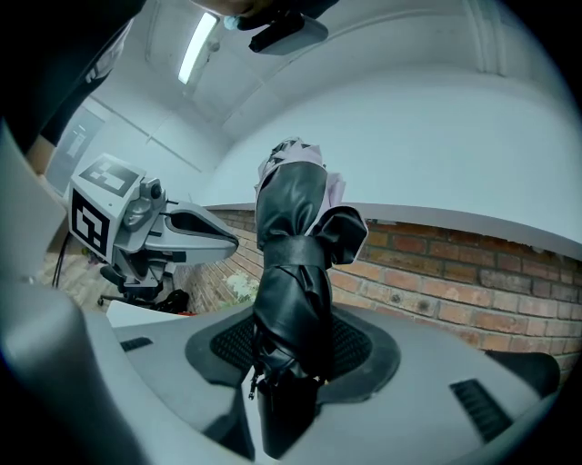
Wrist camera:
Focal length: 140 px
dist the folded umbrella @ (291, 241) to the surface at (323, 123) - 90 cm
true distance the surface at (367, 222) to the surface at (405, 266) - 20 cm
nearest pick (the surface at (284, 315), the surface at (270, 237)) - the surface at (284, 315)
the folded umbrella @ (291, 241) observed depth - 9 cm
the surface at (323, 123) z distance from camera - 68 cm
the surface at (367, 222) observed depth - 46 cm
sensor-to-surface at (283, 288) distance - 8 cm
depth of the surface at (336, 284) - 44 cm
